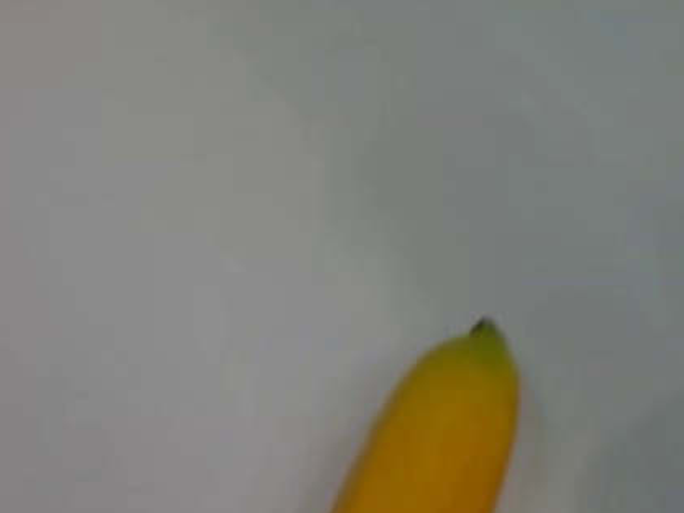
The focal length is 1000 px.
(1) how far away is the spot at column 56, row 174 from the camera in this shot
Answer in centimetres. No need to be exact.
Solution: 33 cm
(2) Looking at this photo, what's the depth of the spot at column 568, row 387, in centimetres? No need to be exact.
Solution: 31 cm
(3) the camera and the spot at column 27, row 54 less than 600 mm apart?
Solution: Yes
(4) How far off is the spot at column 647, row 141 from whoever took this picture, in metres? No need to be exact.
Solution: 0.37 m
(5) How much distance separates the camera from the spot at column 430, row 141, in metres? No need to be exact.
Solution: 0.36 m
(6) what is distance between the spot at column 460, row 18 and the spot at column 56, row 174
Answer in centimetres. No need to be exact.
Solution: 18 cm
